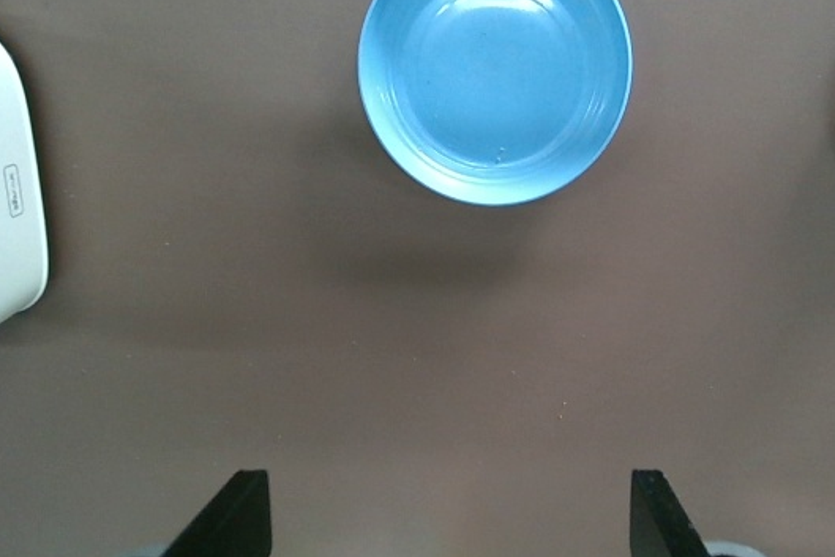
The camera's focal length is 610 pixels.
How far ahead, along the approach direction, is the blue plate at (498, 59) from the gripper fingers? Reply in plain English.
Estimated 12in.
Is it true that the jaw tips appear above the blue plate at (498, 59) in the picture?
No.
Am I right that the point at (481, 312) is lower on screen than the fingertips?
No.
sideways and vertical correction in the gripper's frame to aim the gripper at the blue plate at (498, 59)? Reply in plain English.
Move the gripper 1in to the right and 7in up.
